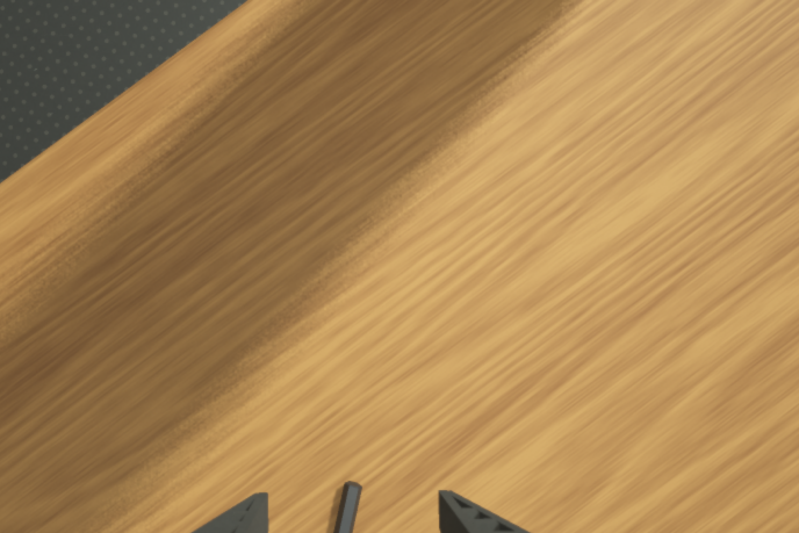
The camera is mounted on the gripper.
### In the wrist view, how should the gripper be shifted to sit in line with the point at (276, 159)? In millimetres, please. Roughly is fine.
Translate 22 millimeters to the left and 89 millimeters up.

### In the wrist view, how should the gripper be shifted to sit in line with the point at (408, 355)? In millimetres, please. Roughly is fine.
Translate 17 millimeters to the right and 30 millimeters up.

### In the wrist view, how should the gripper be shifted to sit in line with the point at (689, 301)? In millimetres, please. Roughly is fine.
Translate 101 millimeters to the right and 46 millimeters up.

